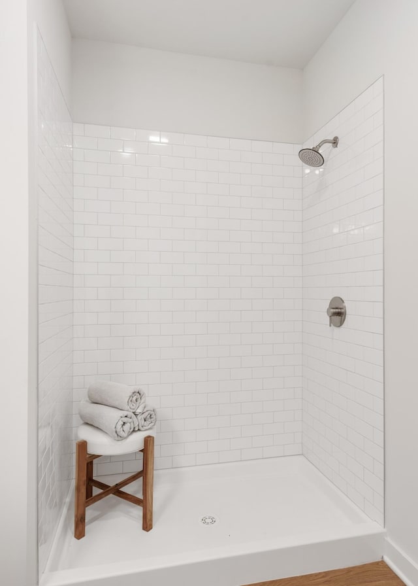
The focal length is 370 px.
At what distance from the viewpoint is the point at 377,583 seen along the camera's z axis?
1.59 meters

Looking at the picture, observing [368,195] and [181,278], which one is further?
[181,278]

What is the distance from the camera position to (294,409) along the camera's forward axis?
8.26ft

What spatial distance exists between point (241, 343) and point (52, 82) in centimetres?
175

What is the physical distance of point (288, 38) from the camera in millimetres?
2195

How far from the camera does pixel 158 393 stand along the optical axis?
2.31 m

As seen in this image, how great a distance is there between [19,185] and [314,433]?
2.12 m

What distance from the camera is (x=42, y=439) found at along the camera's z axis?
1.49m

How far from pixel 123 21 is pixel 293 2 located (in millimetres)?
921

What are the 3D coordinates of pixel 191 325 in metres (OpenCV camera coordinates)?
(-0.11, 0.21, 2.36)

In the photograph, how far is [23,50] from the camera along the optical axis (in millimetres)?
1269

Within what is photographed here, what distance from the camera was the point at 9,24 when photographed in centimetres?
125

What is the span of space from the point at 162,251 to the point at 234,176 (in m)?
0.69

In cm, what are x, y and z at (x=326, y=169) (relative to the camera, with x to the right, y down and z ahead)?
(70, -73, 220)

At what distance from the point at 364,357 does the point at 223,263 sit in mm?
1013

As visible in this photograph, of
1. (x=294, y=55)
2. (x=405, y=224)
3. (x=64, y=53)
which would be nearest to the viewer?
(x=405, y=224)

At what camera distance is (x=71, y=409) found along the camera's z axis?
2.19 metres

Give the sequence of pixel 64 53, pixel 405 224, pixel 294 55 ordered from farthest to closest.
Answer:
pixel 294 55
pixel 64 53
pixel 405 224

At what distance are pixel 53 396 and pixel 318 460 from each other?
161 cm

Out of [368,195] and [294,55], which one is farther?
[294,55]

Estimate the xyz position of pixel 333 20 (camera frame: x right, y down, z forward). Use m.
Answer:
(0.69, -1.50, 2.05)

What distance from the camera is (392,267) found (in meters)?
1.64

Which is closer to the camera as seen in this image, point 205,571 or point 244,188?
point 205,571
